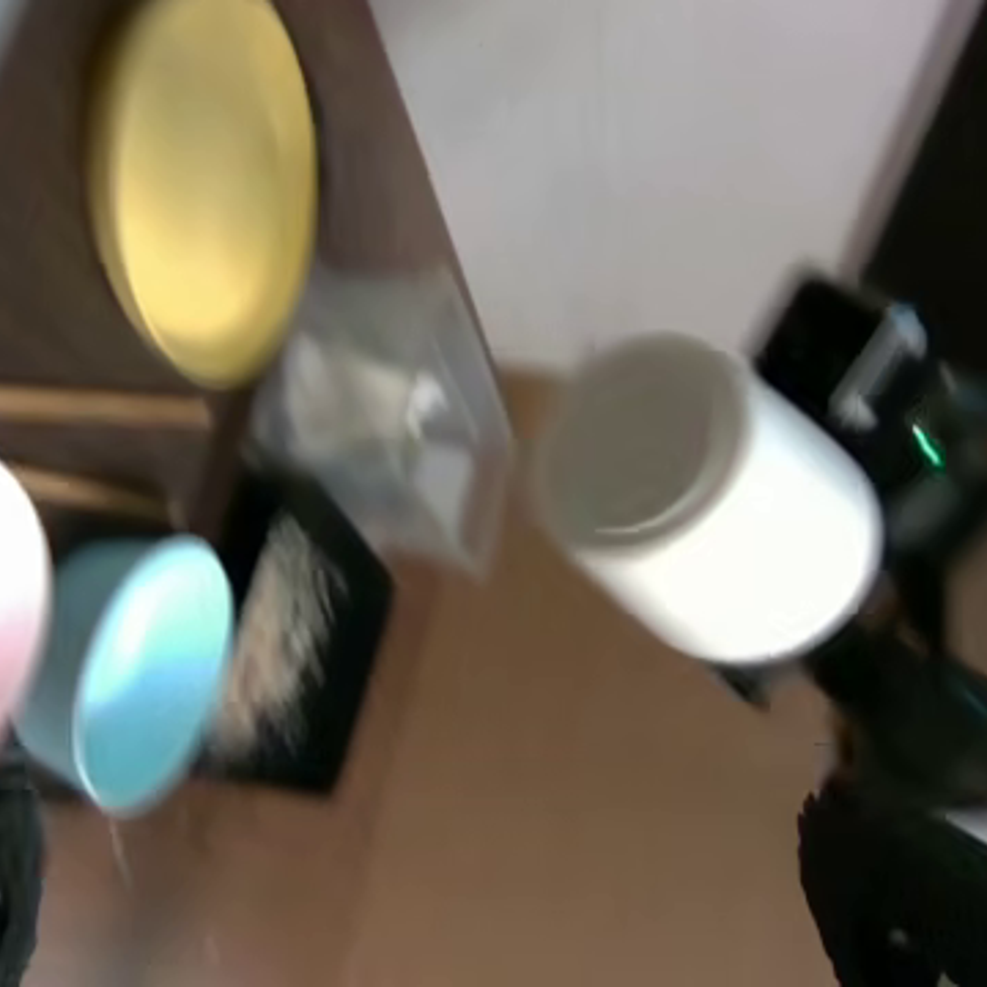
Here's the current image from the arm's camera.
Q: To tow the white cup closer to the centre of the photo, which side of it should the rope be tied to, right or left?
A) right B) left
A: B) left
Q: Does the left half of the photo contain less or more of the round yellow plate at [204, 154] than the right half?
A) more B) less
A: A) more
